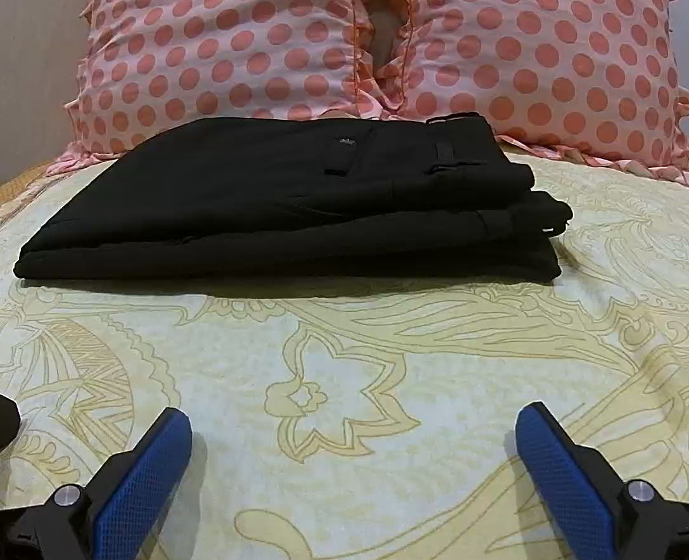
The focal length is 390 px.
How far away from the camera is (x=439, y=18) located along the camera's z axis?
35.2cm

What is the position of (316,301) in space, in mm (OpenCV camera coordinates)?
(-13, 10, 176)

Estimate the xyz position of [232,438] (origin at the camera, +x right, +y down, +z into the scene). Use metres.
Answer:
(-0.037, 0.051, 0.117)

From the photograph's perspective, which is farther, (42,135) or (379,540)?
(42,135)

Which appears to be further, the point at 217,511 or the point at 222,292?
the point at 222,292

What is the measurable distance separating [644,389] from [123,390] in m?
0.209

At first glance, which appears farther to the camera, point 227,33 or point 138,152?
point 227,33

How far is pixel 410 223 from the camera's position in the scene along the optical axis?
0.549 ft

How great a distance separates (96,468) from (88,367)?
55 millimetres

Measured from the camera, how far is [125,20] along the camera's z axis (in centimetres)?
38.5

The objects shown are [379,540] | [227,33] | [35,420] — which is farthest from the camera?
[227,33]

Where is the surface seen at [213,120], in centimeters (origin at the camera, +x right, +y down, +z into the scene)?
(-13.1, -16.1, 35.7)

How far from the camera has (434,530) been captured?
0.088 metres

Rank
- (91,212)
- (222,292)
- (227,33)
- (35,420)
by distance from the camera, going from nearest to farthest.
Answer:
(35,420)
(222,292)
(91,212)
(227,33)

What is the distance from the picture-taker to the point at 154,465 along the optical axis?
3.28 inches

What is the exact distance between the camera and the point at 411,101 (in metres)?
0.402

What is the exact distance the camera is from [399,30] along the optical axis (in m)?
0.441

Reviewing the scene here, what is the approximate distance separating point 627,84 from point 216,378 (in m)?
0.455

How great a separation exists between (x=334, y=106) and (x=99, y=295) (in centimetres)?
31.8

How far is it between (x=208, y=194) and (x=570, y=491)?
0.756ft

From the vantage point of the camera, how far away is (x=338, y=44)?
393mm

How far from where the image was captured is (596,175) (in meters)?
0.321

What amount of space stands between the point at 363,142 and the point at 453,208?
0.462 ft
